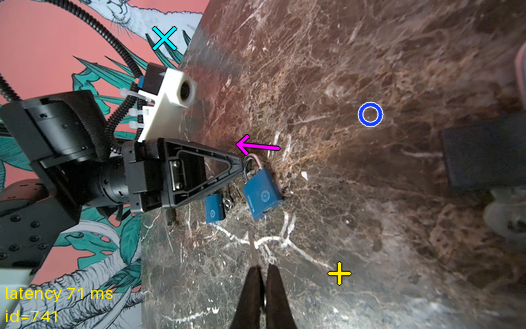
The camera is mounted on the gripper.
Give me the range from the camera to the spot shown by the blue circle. Close to 12.3 cm.
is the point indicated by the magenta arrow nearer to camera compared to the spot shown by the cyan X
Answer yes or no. yes
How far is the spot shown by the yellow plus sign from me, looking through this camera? It's 13.4 cm away.
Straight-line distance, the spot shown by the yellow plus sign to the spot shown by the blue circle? Close to 10.7 cm.
